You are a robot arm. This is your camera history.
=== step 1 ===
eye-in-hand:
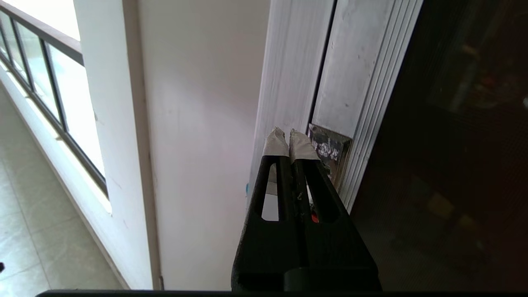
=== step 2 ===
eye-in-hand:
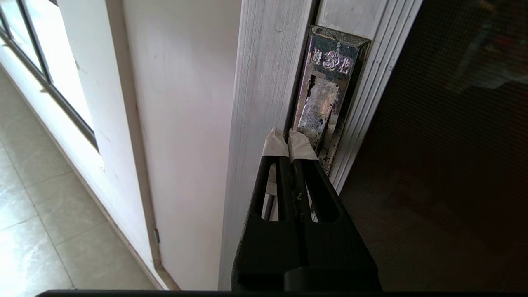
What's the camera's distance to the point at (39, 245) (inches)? 59.5 in.
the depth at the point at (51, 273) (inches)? 54.9 in.
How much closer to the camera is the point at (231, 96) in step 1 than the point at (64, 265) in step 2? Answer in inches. 38.1 in.
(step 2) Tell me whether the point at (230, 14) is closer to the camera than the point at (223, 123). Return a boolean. True
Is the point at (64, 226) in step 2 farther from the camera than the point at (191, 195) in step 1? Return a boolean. True
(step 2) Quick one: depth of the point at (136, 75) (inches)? 24.1 in.
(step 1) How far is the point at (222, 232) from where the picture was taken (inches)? 24.1 in.
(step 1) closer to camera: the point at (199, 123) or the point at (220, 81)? The point at (220, 81).
